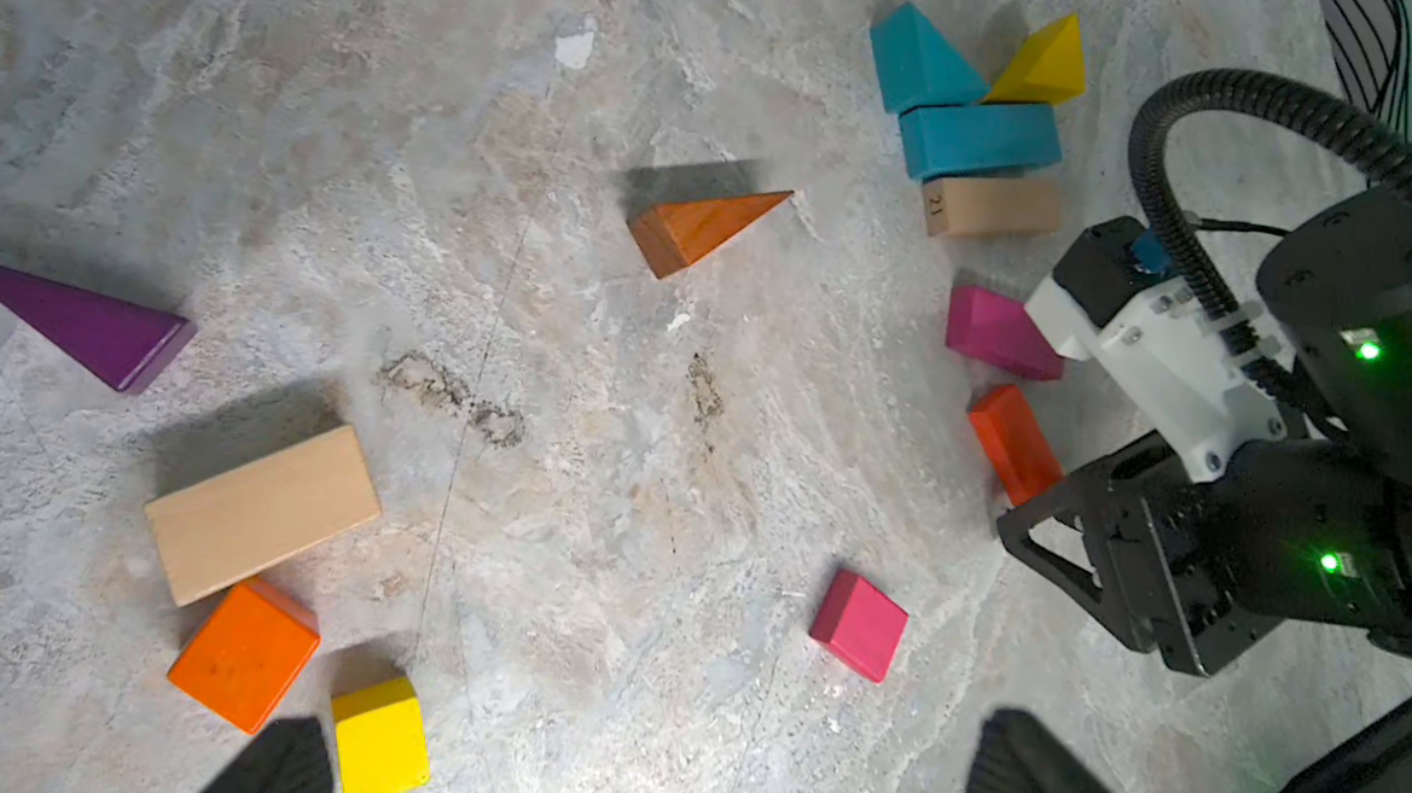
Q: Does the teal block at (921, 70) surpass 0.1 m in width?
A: No
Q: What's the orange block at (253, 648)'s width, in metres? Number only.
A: 0.029
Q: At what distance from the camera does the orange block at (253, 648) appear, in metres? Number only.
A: 0.231
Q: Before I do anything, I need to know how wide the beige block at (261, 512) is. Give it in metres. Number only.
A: 0.028
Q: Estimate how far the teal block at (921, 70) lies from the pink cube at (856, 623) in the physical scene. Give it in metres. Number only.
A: 0.225
